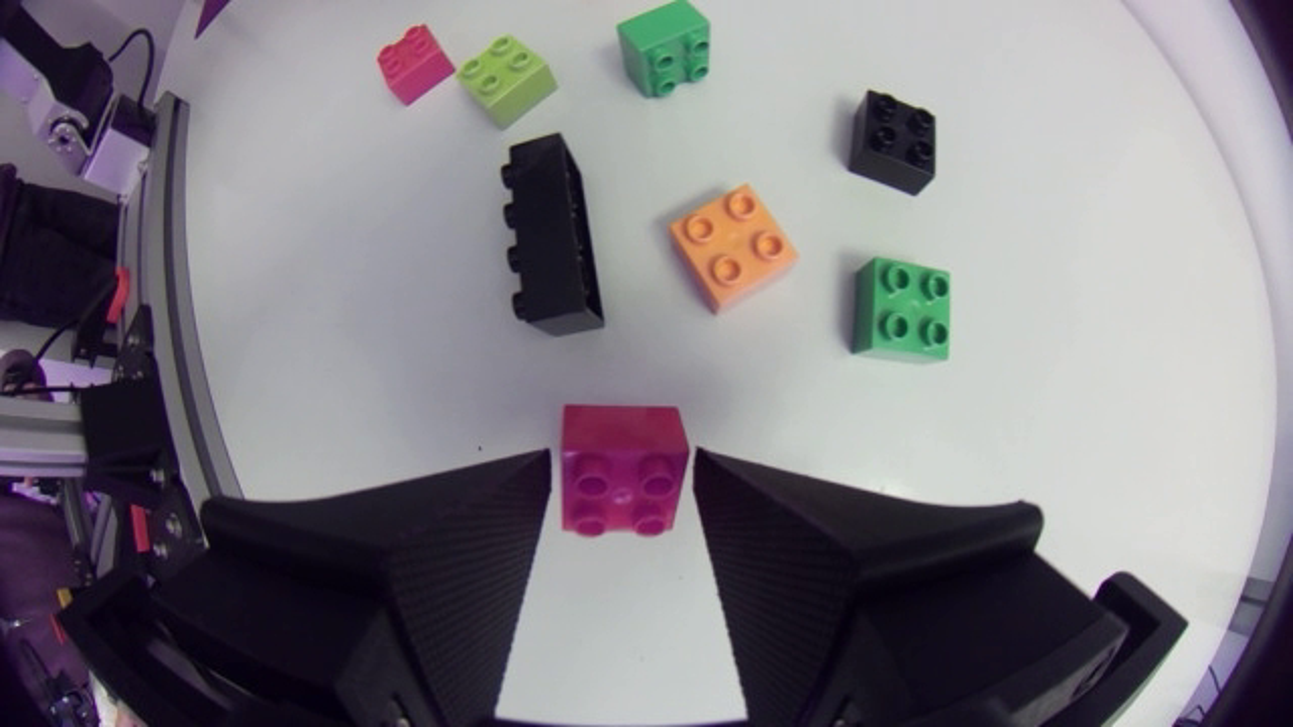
the pink-red brick near (623, 469) - width: 3.7 centimetres.
the green brick near (900, 309) observed depth: 13.3 centimetres.
range the green brick near (900, 309) to the orange brick near (732, 243): 6.1 centimetres.
the small black brick near (889, 138) camera range: 14.0 centimetres.
distance between the small black brick near (889, 138) and the pink-red brick near (623, 469): 15.1 centimetres.
